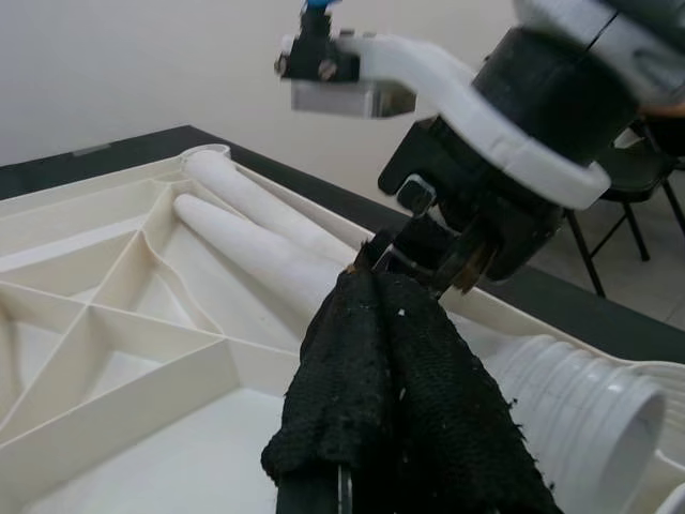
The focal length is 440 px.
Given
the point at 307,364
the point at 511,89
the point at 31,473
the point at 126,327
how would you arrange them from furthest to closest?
the point at 126,327, the point at 31,473, the point at 511,89, the point at 307,364

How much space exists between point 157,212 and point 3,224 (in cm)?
14.1

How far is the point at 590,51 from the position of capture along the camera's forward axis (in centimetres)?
11.0

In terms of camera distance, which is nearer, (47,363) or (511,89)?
(511,89)

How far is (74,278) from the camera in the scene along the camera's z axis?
0.325 meters

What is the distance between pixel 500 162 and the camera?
0.385 ft

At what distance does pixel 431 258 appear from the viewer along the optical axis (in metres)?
0.139

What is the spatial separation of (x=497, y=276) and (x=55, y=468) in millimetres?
202

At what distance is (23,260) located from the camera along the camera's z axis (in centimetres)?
36.1

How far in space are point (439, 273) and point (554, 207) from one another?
0.124 feet

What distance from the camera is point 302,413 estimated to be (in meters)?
0.059

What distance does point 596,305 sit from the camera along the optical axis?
0.303 meters

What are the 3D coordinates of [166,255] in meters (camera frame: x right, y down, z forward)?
(-0.147, -0.001, 0.355)

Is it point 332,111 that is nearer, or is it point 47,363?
point 332,111

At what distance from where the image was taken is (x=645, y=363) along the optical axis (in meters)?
0.167

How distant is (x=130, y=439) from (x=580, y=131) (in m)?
0.224

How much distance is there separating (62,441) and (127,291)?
0.119m

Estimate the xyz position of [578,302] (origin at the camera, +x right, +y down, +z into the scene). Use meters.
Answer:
(0.163, 0.032, 0.307)

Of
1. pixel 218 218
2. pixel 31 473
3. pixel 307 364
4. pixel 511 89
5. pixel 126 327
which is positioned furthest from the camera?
pixel 218 218

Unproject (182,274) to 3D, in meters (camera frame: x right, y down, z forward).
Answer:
(-0.126, 0.014, 0.332)

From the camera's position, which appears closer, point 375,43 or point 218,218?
point 375,43

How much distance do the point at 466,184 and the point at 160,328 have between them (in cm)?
19.9

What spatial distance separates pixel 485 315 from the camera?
239 millimetres
